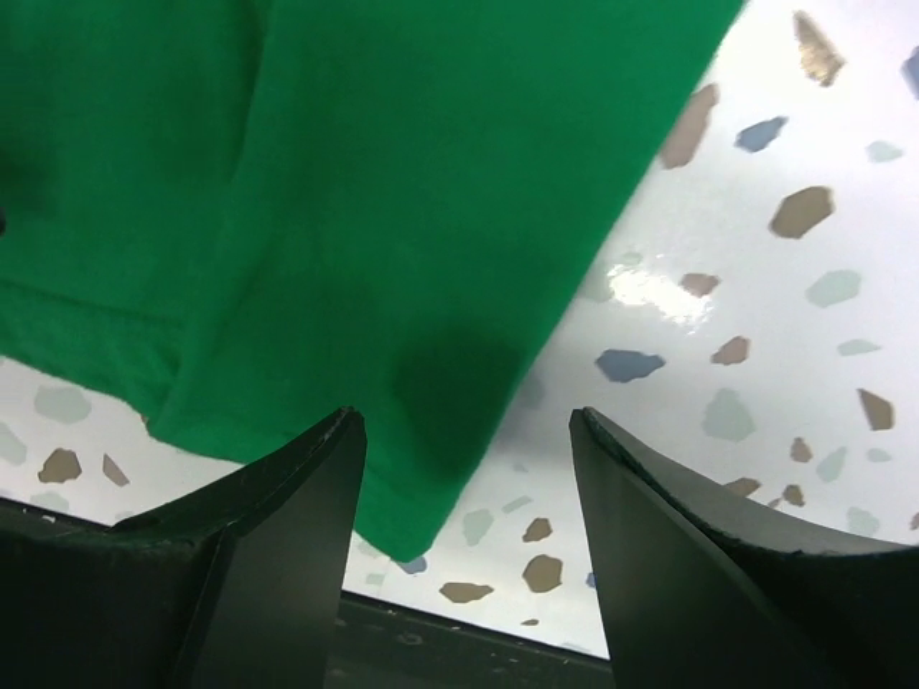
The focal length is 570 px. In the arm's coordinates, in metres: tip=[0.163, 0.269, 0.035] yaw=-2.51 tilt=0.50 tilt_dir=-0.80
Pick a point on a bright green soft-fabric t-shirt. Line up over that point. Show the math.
Bright green soft-fabric t-shirt: pixel (289, 211)
Where the gripper would land: (471, 390)
Error right in the image ≈ -0.049 m
Error up in the image ≈ 0.052 m
Image right, in the arm's axes = (cos(yaw), sin(yaw)) = (cos(-2.51), sin(-2.51)) = (-0.807, -0.590)
Image up, in the arm's axes = (-sin(yaw), cos(yaw)) = (0.590, -0.807)
Move = error right * image right + error up * image up = -0.049 * (-0.807, -0.590) + 0.052 * (0.590, -0.807) = (0.070, -0.013) m
Goal = tip + move = (0.163, 0.269) + (0.070, -0.013) = (0.233, 0.256) m
Length of the move = sqrt(0.070^2 + (-0.013)^2) = 0.071 m
Already lined up (within 0.02 m)? 0.071 >= 0.02, so no
